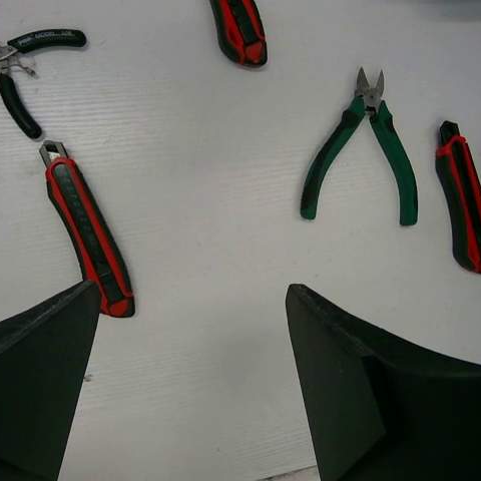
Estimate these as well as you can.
how far ahead along the gripper direction is the red-and-black utility knife at [103, 268]
(Unit: cm)
Answer:
11.1 centimetres
Would the gripper have to move left or right to meet the black handle at [7, 87]?
Answer:
left
The red-and-black utility knife at [103, 268] - right of the hand or not?
Answer:
no
How deep is the black handle at [7, 87] relative to the fingertips, in the gripper's pointing direction in cm?
Answer:
21.4 centimetres
